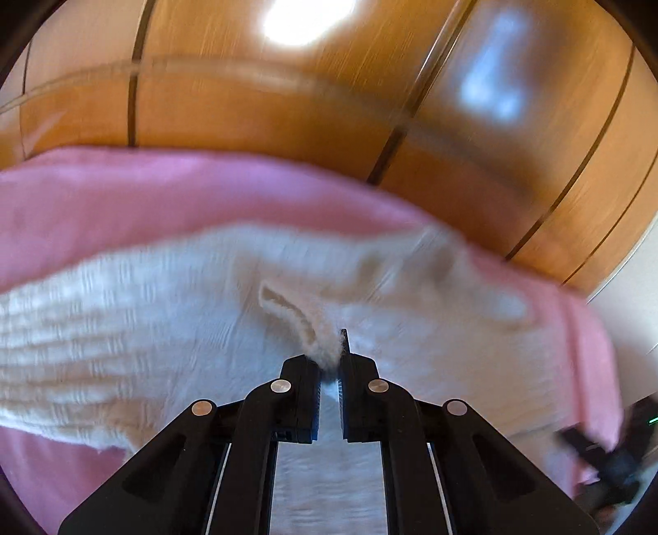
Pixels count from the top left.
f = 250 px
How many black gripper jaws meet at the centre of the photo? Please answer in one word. Two
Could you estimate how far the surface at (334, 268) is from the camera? About 222 mm
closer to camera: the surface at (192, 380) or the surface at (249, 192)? The surface at (192, 380)
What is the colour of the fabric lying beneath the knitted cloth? Pink
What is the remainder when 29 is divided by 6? The remainder is 5.
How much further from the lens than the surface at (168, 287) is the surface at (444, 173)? About 204 mm
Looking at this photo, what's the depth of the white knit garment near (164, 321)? About 144 mm
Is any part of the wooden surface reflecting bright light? Yes, it is.
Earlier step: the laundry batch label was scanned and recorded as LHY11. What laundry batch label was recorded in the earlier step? LHY11
